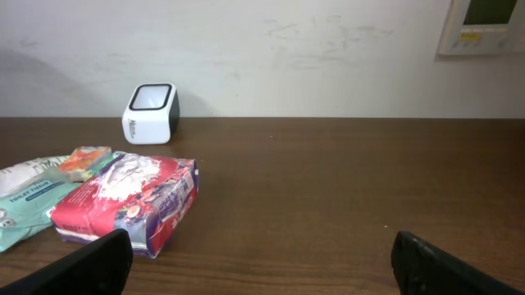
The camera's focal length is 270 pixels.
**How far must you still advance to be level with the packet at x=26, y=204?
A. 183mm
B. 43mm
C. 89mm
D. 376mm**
A

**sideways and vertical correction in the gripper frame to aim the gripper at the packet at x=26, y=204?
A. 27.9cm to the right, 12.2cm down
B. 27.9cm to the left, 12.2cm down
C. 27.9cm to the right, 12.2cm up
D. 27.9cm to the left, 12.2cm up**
B

